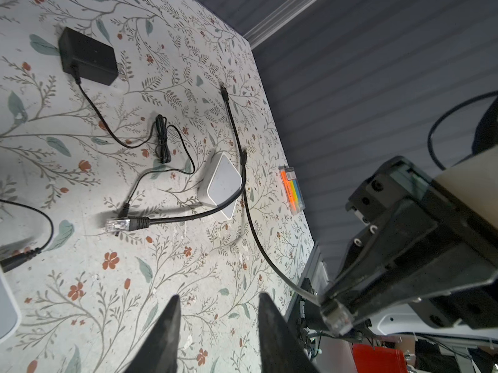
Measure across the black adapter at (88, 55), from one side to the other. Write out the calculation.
Physical size: about 4.1 cm
Edge pixels: (79, 76), (96, 40)
Apparent size = sqrt((96 - 79)^2 + (76 - 40)^2) = 40 px
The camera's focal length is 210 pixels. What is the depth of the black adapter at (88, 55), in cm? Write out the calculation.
Distance from the camera = focal length * physical size / apparent size = 210 * 4.1 / 40 = 21.5 cm
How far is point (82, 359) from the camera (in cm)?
17.7
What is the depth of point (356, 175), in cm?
67.3
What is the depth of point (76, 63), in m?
0.22
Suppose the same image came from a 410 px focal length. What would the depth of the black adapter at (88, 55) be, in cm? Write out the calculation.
Distance from the camera = focal length * physical size / apparent size = 410 * 4.1 / 40 = 42.0 cm
